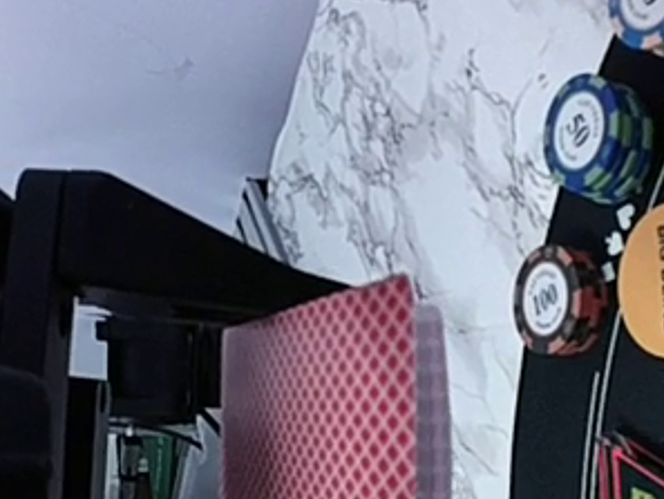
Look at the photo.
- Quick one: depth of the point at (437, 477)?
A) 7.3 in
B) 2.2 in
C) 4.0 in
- C)
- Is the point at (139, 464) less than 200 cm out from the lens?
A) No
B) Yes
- B)
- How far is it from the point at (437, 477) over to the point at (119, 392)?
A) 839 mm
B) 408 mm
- B)
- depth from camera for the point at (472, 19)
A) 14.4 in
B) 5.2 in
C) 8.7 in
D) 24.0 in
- A)
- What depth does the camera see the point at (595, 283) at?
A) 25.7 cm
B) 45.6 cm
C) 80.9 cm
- A)
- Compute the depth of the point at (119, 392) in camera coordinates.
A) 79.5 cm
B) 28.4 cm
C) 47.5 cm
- C)
